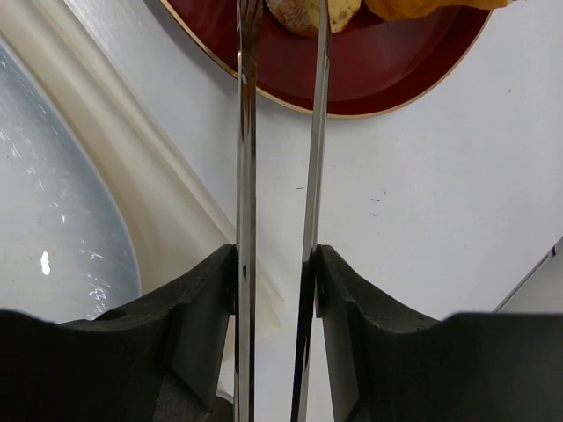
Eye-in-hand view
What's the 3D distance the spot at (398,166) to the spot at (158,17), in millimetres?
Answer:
218 mm
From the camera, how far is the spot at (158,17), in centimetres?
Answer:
18.6 cm
